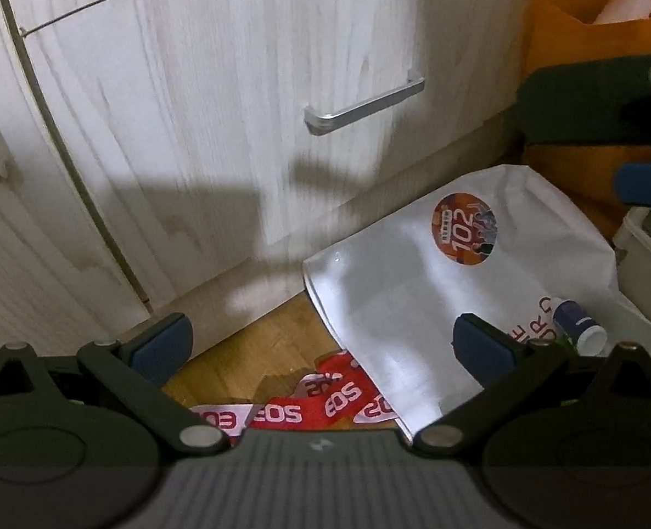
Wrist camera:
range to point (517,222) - 35.0 cm.
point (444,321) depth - 35.7 cm.
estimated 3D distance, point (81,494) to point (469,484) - 5.7 cm.
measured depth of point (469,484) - 5.2 cm.
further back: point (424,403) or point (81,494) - Point (424,403).
